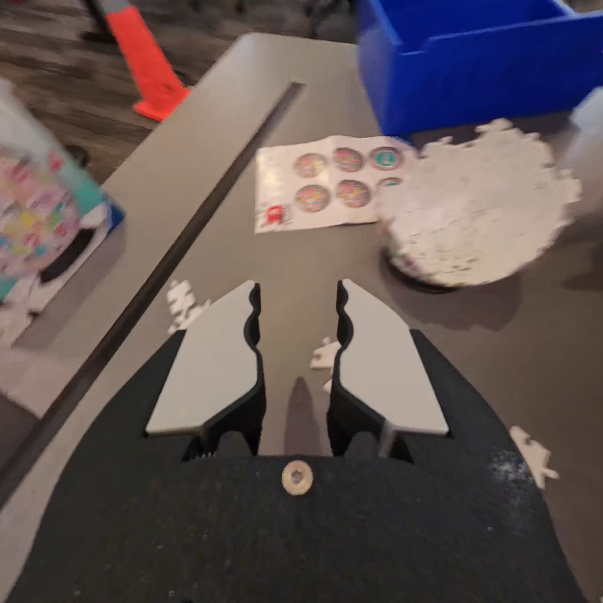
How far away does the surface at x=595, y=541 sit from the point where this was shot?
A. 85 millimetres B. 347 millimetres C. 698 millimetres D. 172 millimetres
D. 172 millimetres
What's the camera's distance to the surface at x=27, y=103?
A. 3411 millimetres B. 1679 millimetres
B. 1679 millimetres
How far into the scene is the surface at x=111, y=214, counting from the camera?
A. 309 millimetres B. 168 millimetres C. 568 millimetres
A. 309 millimetres
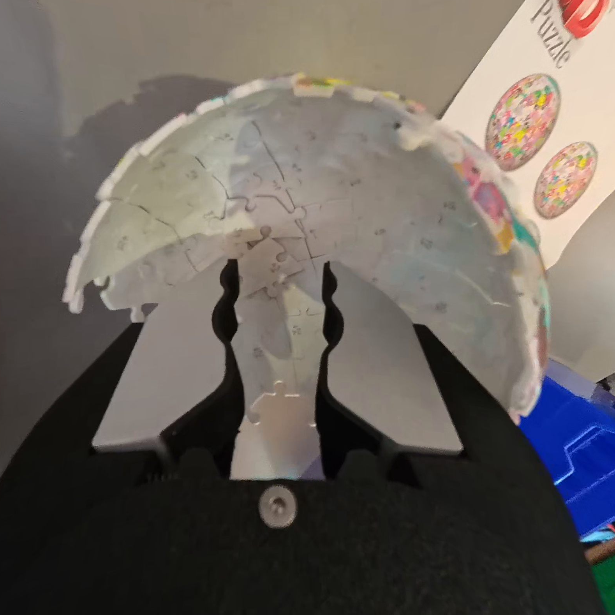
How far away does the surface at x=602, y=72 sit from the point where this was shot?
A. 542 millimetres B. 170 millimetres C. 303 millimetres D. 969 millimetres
B. 170 millimetres
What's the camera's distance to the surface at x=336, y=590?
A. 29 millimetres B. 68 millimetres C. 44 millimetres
C. 44 millimetres
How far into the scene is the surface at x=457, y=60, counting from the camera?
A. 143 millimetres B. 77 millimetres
A. 143 millimetres
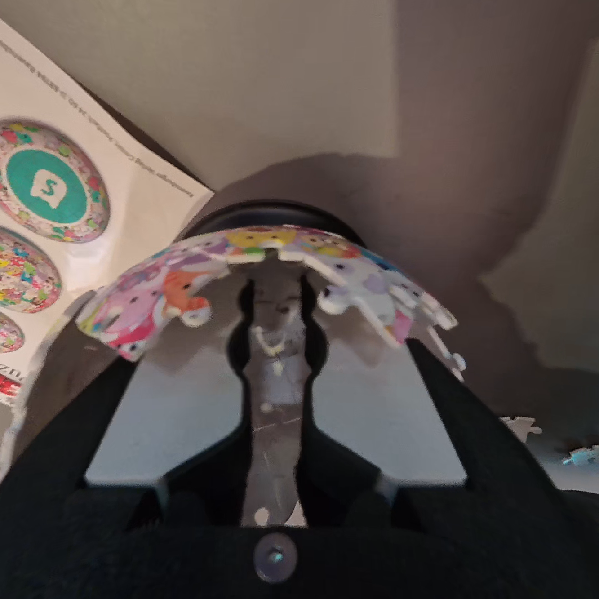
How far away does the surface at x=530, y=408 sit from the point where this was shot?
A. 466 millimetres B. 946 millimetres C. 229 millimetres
C. 229 millimetres
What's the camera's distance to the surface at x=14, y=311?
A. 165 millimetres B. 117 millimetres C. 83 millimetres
A. 165 millimetres
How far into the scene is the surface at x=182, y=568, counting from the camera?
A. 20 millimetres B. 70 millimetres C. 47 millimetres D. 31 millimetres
C. 47 millimetres
